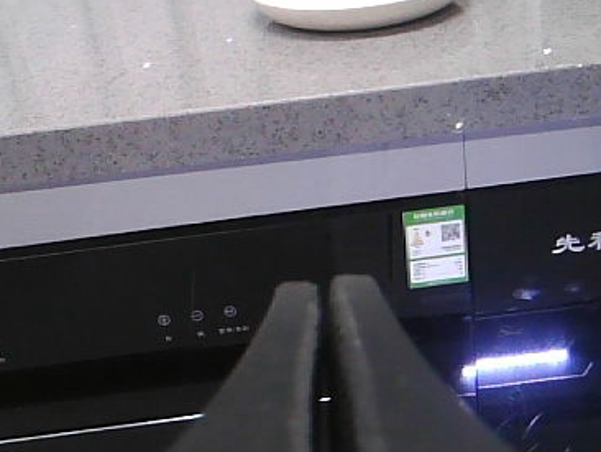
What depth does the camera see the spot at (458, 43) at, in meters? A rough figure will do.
Roughly 0.59 m

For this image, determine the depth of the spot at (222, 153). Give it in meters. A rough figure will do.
Roughly 0.55 m

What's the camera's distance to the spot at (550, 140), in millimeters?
Roughly 558 mm

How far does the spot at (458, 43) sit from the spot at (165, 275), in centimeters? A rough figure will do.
Roughly 27 cm

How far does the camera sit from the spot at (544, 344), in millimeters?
Roughly 647 mm

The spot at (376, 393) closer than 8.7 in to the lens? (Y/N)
Y

